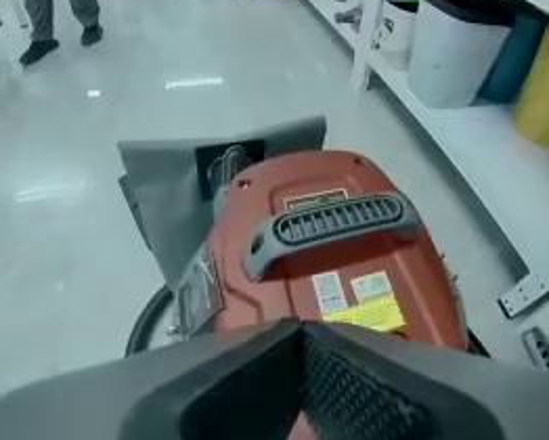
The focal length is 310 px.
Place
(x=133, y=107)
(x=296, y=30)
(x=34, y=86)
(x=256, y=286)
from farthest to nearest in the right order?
(x=296, y=30)
(x=34, y=86)
(x=133, y=107)
(x=256, y=286)

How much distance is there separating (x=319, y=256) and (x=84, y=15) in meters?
1.971

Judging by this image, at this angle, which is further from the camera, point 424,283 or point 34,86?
point 34,86

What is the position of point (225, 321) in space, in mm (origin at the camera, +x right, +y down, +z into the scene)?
(-38, 80, 245)

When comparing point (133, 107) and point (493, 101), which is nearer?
point (493, 101)

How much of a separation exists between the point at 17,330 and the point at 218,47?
1405 mm

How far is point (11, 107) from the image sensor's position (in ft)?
3.736

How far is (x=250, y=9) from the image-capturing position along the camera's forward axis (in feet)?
5.705

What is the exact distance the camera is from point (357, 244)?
0.838 ft

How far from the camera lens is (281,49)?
1379 mm

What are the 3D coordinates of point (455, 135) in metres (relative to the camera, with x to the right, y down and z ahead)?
(0.467, -0.208, 0.713)

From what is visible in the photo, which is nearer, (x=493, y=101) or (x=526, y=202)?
(x=526, y=202)

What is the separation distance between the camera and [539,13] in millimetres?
591

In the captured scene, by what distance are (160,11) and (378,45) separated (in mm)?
1633

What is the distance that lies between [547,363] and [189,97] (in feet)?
4.382

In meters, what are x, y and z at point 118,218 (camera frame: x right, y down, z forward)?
(-0.412, 0.005, 0.796)

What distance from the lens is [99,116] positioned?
1.071 metres

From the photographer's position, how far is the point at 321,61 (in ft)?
4.267

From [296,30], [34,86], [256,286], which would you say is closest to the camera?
[256,286]

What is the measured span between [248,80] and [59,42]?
1.359m

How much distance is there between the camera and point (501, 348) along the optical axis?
1.906 feet

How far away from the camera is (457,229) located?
764 millimetres

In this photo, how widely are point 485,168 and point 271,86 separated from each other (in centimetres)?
84.2
